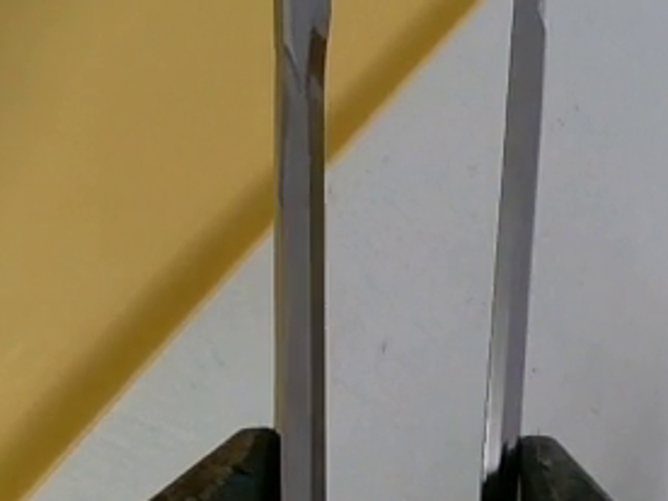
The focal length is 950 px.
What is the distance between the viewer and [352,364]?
34.4cm

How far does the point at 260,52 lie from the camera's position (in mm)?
298

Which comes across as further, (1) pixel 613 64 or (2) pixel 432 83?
(1) pixel 613 64

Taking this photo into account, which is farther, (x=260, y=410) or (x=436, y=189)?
(x=436, y=189)

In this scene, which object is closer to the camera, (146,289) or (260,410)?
(146,289)

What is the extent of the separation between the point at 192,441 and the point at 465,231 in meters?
0.152

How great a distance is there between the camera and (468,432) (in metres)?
0.402

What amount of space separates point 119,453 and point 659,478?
39.7 cm

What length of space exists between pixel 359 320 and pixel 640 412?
10.17 inches

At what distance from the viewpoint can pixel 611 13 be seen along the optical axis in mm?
461

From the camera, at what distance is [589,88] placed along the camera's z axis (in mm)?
451

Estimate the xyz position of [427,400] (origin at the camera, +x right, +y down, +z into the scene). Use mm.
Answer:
(38, 61, 379)

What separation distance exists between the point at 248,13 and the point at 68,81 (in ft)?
0.211

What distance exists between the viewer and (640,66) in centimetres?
48.8

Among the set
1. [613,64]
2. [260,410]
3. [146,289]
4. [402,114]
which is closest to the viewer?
[146,289]

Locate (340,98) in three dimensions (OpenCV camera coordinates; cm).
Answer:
(0.3, -5.0, 32.5)

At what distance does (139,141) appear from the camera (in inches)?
10.61

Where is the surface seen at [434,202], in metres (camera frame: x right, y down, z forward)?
(0.040, -0.018, 0.371)

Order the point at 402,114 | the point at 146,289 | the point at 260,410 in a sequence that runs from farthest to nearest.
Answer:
the point at 402,114 → the point at 260,410 → the point at 146,289

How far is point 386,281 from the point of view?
35.4 cm

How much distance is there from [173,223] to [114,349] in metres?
0.040

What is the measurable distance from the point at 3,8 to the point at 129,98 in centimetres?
3.9

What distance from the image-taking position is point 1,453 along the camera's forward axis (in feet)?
0.798
